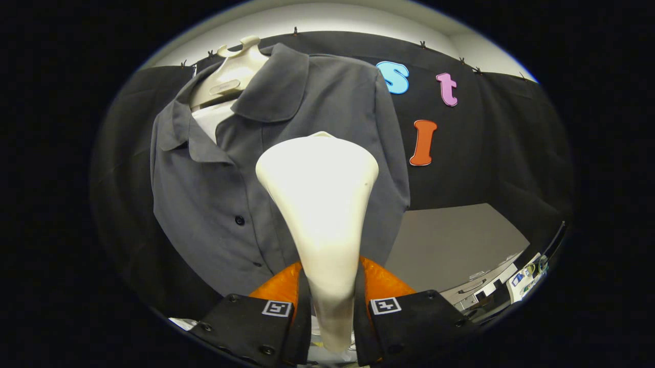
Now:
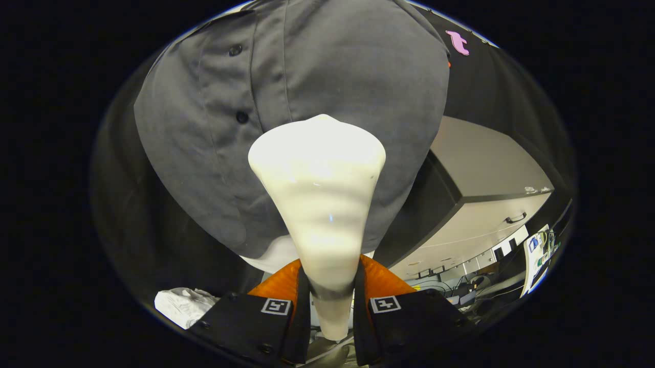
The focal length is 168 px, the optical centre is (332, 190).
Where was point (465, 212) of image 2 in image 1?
hidden
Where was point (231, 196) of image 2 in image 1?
[250, 291]
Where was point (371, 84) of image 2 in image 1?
hidden
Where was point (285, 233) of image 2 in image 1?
hidden
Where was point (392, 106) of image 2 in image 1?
hidden
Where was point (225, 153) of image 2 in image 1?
[248, 274]
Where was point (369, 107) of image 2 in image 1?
hidden
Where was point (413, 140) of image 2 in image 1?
hidden
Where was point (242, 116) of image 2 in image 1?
[258, 263]
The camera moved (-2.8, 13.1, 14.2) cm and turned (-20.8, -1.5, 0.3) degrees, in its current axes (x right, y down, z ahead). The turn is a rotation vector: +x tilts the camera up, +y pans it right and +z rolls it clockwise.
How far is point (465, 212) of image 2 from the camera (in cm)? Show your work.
Same point in image 1: hidden, so can't triangulate
Estimated depth ≈ 16.5 cm
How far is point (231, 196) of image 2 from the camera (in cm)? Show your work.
Same point in image 1: (250, 291)
Lens distortion: too large to triangulate
Estimated depth ≈ 20.3 cm
